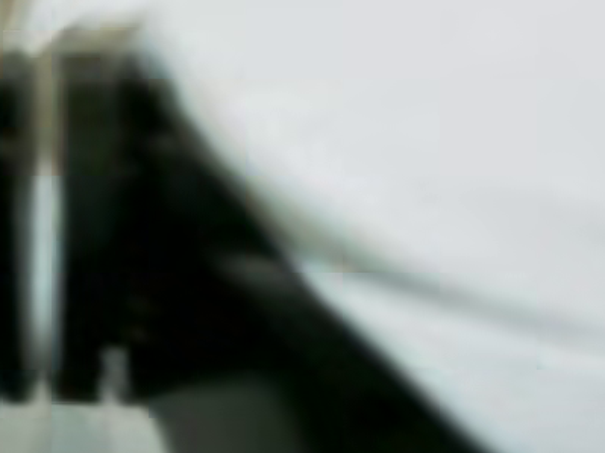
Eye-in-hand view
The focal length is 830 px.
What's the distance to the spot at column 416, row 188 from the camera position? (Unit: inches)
9.7 inches.
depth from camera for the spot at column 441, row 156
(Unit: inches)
10.0 inches.
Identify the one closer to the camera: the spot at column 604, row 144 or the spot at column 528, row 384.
The spot at column 528, row 384.
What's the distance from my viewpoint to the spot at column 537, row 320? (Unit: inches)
9.7 inches.
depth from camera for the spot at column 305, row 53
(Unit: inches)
9.9 inches.
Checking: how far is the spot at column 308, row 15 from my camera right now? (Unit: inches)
10.1 inches.
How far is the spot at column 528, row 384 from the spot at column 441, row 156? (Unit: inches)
2.5 inches.
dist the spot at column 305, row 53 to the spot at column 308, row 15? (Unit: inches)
0.6 inches.
